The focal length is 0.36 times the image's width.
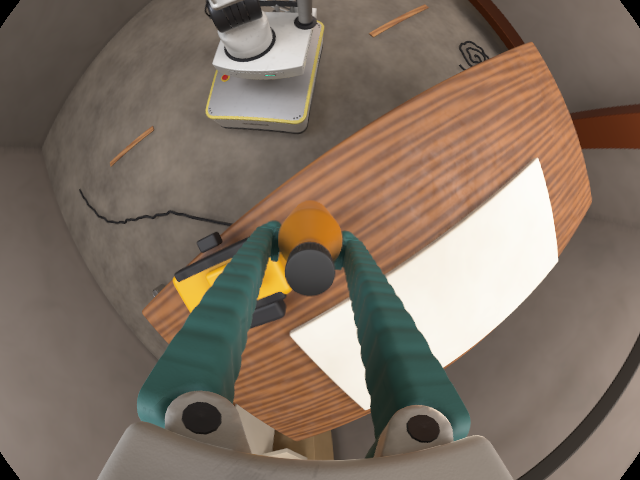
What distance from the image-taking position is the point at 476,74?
46.7 centimetres

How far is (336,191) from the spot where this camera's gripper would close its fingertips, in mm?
268

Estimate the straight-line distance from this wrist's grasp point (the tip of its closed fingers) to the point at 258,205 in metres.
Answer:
0.283

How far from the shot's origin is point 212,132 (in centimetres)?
120.7

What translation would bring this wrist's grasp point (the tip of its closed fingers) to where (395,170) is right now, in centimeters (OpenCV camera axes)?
(20.0, -17.6, 22.7)

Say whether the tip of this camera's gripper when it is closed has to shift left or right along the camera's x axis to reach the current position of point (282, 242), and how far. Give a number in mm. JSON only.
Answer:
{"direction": "left", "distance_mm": 22}

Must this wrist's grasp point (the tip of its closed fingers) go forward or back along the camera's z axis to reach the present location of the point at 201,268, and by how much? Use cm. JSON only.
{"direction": "forward", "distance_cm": 14.7}

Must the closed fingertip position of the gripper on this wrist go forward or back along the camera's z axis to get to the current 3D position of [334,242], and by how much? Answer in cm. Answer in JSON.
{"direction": "back", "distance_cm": 8.3}

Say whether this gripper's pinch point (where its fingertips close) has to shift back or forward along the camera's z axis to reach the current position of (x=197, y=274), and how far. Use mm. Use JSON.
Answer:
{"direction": "forward", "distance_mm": 149}

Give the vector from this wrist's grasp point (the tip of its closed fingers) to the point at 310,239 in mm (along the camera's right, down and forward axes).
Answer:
(7, -6, -113)

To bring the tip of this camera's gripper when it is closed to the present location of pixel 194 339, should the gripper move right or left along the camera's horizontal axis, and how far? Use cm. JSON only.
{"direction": "left", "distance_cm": 2.8}

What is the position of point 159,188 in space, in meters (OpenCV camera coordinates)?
(-1.070, -0.343, 1.259)

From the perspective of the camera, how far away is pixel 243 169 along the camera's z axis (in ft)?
4.164

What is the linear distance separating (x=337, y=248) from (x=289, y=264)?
0.089m

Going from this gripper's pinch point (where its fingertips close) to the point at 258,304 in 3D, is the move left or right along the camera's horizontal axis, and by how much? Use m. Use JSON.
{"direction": "left", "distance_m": 0.117}

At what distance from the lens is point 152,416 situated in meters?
0.036

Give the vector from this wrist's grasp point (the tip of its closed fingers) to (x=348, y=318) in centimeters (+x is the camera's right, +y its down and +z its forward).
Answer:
(9.0, 20.1, 28.0)

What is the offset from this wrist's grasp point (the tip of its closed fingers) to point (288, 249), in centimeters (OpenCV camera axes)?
(-1.3, 0.3, -9.3)

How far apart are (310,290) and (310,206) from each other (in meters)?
0.133

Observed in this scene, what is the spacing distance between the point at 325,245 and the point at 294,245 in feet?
0.087
